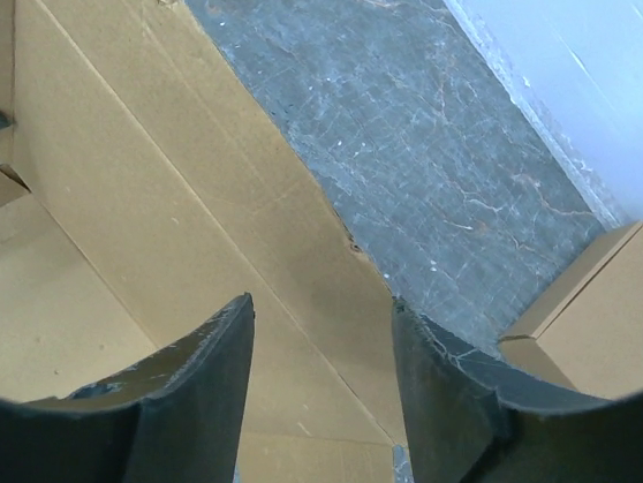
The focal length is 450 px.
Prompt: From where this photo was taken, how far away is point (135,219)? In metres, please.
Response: Roughly 0.24 metres.

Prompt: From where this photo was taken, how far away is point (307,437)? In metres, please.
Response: Roughly 0.27 metres.

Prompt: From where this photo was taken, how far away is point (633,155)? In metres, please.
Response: Roughly 0.46 metres.

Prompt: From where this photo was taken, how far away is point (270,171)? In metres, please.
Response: Roughly 0.15 metres.

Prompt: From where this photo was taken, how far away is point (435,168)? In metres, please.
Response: Roughly 0.50 metres.

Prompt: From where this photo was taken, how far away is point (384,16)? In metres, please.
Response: Roughly 0.55 metres.

